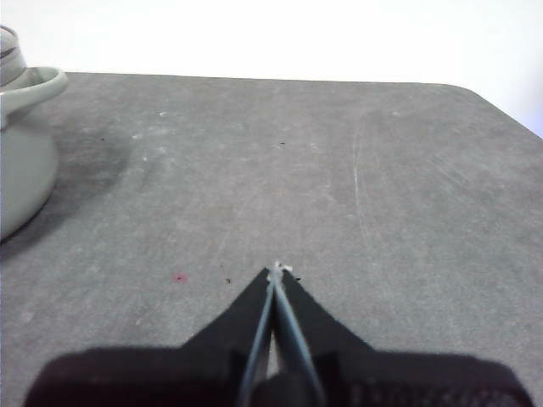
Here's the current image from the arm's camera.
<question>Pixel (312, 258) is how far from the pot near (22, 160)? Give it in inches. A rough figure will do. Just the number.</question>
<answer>9</answer>
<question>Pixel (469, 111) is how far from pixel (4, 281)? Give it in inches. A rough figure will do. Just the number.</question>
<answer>25</answer>
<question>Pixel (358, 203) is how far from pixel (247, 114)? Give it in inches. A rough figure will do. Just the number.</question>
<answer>10</answer>
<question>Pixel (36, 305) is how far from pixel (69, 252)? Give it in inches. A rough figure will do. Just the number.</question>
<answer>2</answer>
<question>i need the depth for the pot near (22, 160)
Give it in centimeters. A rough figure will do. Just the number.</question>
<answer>29</answer>
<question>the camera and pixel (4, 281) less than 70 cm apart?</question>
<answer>Yes.</answer>
